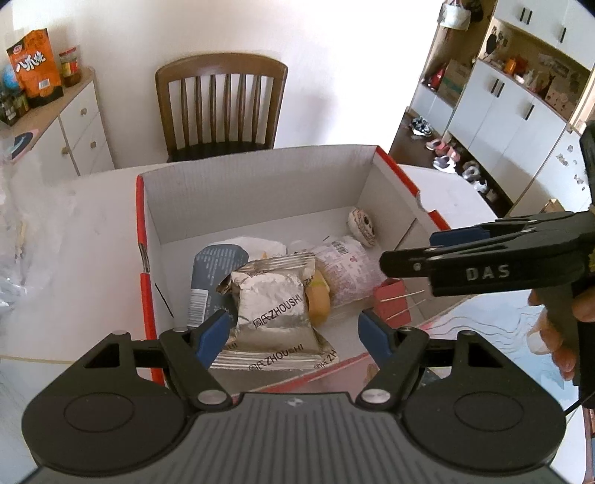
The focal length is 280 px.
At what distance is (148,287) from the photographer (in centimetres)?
17.3

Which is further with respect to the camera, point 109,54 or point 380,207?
point 109,54

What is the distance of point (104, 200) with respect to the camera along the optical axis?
34.2cm

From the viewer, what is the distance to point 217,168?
26.6 cm

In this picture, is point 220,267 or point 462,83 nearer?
point 220,267

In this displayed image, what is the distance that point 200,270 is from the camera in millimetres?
237

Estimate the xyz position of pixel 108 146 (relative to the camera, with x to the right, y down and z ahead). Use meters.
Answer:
(-0.737, -0.402, 0.869)

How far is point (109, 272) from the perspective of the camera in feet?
0.914

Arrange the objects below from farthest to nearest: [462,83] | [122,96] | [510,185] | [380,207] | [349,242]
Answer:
1. [462,83]
2. [510,185]
3. [122,96]
4. [380,207]
5. [349,242]

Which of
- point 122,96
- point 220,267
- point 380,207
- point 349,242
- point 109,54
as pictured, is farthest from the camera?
point 122,96

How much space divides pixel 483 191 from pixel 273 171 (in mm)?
2265

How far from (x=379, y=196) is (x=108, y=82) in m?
1.005

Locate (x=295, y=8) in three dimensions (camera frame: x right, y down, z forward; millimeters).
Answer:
(2, -802, 675)

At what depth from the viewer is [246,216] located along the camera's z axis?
335 millimetres

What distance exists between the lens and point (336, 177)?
0.339 metres

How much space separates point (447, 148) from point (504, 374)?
8.509 feet

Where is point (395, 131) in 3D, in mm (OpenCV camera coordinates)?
(487, -564, 1196)

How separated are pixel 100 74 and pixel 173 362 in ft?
3.583

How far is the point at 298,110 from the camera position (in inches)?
40.54

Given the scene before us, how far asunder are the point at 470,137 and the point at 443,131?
347mm

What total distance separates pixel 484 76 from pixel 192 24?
7.234 feet

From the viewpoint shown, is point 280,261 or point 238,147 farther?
point 238,147

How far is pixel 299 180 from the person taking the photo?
0.321 m
